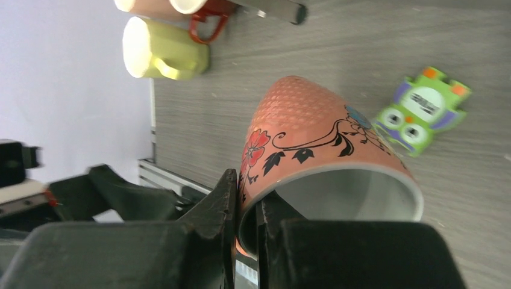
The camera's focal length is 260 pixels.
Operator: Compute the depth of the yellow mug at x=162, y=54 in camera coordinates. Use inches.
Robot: 14.2
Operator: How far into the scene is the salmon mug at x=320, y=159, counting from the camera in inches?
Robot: 3.6
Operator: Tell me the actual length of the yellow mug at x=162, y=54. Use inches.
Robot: 5.1
